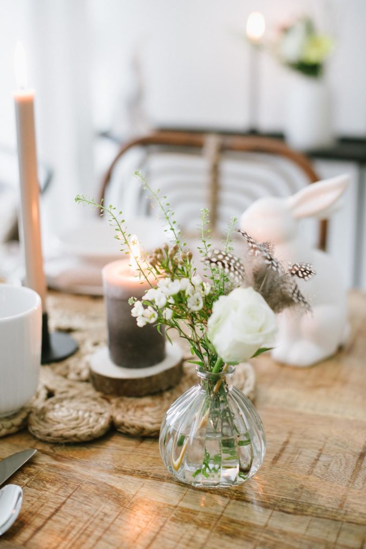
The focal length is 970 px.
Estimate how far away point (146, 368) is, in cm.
101.6
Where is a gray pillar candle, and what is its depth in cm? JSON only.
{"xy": [124, 324], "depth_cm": 100.3}
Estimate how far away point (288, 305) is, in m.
0.852
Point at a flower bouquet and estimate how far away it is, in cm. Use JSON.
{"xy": [214, 341], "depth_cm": 79.5}
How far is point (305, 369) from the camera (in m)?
1.101
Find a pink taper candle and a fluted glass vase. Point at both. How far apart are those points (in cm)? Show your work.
Pink taper candle: pixel (29, 179), depth ≈ 104.8 cm
Fluted glass vase: pixel (213, 434), depth ≈ 86.2 cm
Difference in the image plane ≈ 31.1 cm
Depth difference = 104.8 − 86.2 = 18.6 cm
Total distance = √(difference in the image plane² + depth difference²) = √(31.1² + 18.6²) = 36.2 cm
